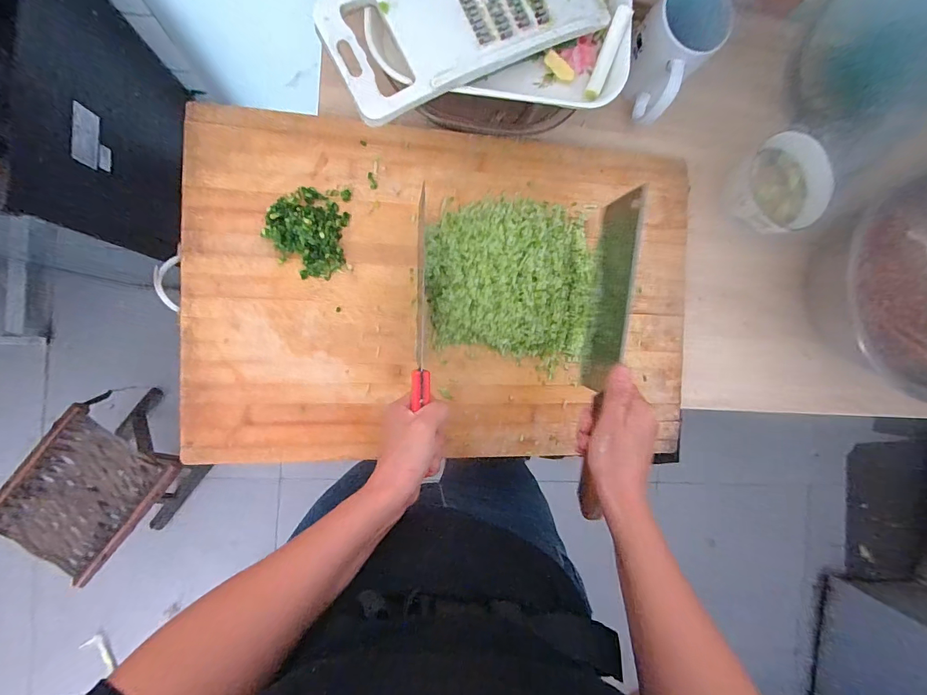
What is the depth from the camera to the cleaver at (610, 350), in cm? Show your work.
Opposite edges: (629, 191), (584, 518)
Real size across the view: about 32.5 cm
Apparent size = sqrt((629 - 584)^2 + (518 - 191)^2) = 330 px
Focal length: about 400 px
Depth = focal length * real size / apparent size = 400 * 32.5 / 330 = 39.4 cm
